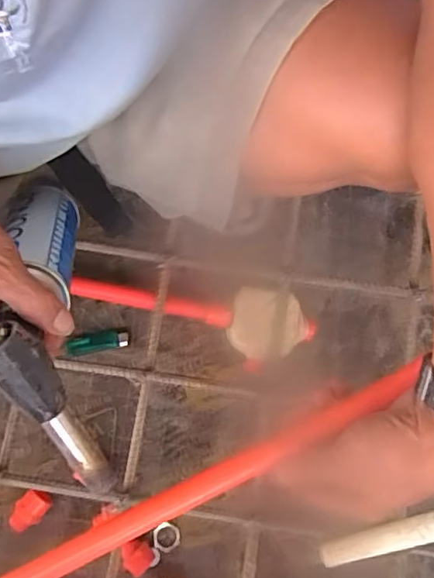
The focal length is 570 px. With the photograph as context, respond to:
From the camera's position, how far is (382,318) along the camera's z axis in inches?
31.14

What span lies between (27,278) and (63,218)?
0.439ft

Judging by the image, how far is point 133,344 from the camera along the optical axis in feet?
2.520

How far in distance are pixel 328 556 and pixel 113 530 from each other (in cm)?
30.7

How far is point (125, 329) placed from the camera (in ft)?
2.530

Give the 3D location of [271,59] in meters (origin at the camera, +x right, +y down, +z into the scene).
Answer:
(0.034, -0.145, 0.357)

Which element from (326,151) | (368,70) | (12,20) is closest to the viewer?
(12,20)

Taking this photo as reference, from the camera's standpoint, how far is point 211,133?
392 millimetres

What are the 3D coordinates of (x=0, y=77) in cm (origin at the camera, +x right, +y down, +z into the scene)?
(-12.4, -12.1, 31.8)

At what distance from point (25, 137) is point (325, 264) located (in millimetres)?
508

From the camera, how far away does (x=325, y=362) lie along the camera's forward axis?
77.6cm

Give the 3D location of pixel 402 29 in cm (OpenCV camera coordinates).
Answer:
(10.4, -14.5, 31.9)

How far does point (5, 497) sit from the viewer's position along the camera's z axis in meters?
0.699

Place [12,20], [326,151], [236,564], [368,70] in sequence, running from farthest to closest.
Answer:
[236,564] → [326,151] → [368,70] → [12,20]

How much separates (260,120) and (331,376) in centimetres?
47.4

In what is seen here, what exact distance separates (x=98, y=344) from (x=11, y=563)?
0.897ft

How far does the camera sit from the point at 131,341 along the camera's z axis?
76.9cm

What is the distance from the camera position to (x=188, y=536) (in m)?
0.734

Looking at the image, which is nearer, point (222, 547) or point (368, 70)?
point (368, 70)

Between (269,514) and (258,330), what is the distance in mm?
210

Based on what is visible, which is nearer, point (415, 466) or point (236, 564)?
point (415, 466)

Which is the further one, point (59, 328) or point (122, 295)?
point (122, 295)

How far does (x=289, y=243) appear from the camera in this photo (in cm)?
75.4
